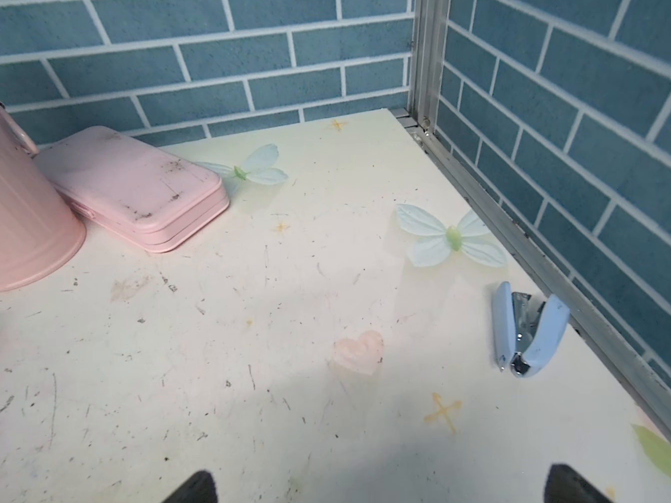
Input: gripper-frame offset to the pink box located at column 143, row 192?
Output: left: 203 mm; up: 27 mm; forward: 245 mm
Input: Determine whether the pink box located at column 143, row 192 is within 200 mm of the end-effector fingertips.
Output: no
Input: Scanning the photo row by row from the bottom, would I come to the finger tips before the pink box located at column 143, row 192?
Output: yes
